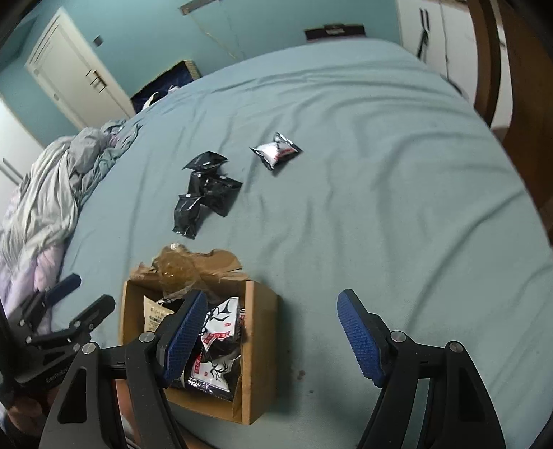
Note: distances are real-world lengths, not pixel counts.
The straight-line distance between the spot at (441, 283) and the spot at (303, 206) is 19.2 cm.
Measured point to point, the spot at (167, 57) and the spot at (358, 392) are 209.5 cm apart.
Along the camera's viewing axis, the spot at (358, 392) is 15.9 cm out.
